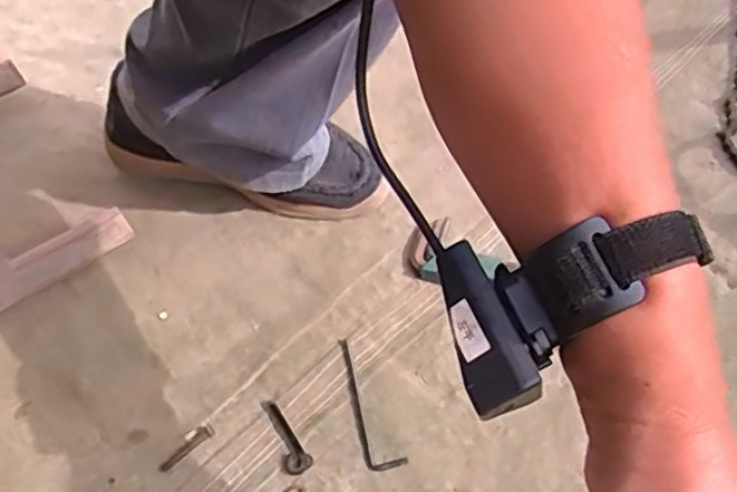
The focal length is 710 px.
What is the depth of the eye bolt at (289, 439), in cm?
54.0
